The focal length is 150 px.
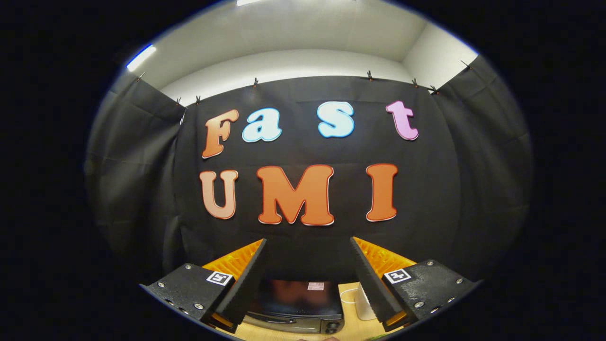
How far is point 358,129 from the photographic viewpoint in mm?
652

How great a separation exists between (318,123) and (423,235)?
0.802 metres

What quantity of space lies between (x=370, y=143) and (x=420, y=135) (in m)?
0.294

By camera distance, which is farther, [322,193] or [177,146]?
[177,146]

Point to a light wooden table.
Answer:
(352, 327)

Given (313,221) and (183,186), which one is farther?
(183,186)

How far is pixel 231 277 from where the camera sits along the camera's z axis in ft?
0.213

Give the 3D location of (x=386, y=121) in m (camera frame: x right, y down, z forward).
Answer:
(0.379, -0.303, 0.637)

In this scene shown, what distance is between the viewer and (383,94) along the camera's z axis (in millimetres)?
661

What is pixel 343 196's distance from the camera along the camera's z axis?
62.6 cm

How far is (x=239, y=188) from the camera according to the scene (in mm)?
706

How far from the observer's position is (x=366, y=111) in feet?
2.159

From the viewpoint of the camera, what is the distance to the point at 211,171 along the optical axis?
2.473ft

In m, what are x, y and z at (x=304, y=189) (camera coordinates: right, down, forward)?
(-0.012, 0.063, 0.654)

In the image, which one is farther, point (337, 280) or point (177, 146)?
point (177, 146)

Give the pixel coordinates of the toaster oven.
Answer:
(295,303)

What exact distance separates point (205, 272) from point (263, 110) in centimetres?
85.5

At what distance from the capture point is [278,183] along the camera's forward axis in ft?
2.213

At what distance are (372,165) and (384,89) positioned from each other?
537 mm
